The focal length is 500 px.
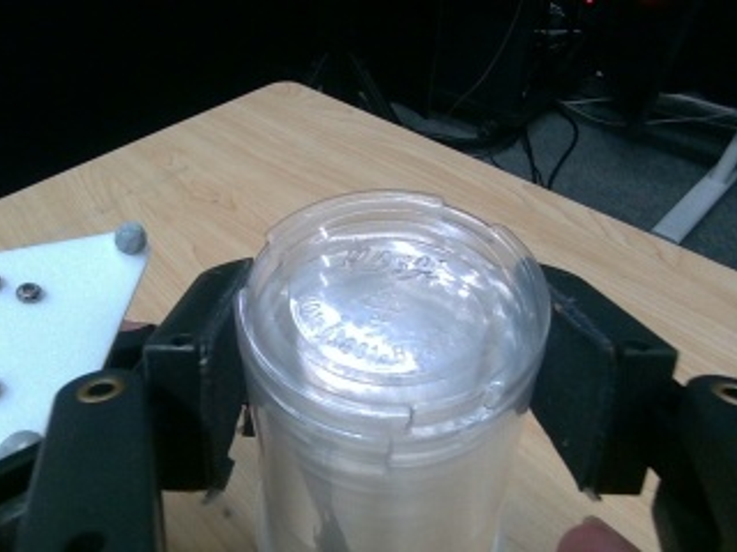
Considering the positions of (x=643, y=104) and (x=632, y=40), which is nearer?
(x=643, y=104)

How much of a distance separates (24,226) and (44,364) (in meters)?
0.370

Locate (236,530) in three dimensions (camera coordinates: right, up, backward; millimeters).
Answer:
(-62, -119, -229)

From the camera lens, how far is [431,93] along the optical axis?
1.564 meters

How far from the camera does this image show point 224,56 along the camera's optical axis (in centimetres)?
120.8

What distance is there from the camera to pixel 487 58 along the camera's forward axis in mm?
1414

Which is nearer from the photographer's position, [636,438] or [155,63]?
[636,438]

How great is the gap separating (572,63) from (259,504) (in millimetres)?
1847

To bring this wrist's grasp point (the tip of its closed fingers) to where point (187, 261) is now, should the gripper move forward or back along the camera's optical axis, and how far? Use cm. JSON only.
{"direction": "forward", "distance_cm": 24.5}

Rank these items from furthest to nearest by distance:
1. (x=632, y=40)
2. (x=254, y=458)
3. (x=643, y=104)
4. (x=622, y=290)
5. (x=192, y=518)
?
(x=632, y=40) → (x=643, y=104) → (x=622, y=290) → (x=254, y=458) → (x=192, y=518)

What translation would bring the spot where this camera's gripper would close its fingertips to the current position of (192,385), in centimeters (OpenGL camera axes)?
(-2.6, -0.9, 4.3)

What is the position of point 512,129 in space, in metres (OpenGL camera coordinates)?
(0.450, 0.460, -1.607)

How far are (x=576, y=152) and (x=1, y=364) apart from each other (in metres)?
1.746

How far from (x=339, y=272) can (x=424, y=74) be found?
156.5 centimetres

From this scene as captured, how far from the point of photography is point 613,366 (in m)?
0.073

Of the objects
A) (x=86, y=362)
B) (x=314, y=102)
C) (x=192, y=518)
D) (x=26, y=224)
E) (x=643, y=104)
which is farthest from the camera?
(x=643, y=104)

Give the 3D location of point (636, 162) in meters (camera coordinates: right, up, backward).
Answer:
(0.820, 0.350, -1.590)

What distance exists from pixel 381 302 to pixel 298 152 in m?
0.402

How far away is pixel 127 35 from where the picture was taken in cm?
100.4

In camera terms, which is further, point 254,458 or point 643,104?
point 643,104

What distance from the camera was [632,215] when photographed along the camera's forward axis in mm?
1405

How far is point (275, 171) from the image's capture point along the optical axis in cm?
44.4

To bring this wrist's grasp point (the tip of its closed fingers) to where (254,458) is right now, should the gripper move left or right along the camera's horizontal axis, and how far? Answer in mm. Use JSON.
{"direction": "left", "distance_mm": 60}

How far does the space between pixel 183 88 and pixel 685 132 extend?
158.2 centimetres

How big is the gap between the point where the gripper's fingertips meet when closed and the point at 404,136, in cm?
40.5

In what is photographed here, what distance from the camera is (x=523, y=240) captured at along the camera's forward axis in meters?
0.381

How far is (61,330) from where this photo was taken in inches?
3.63
